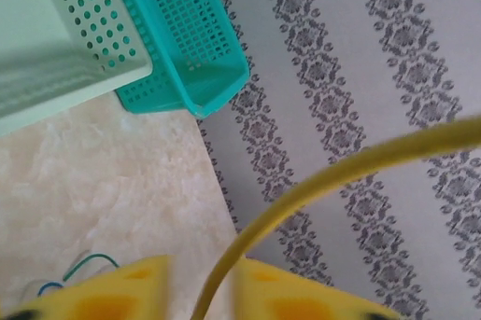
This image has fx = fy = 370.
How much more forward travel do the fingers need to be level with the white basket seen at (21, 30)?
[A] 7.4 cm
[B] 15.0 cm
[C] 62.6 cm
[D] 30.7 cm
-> [D] 30.7 cm
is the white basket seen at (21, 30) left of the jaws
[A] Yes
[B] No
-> [A] Yes
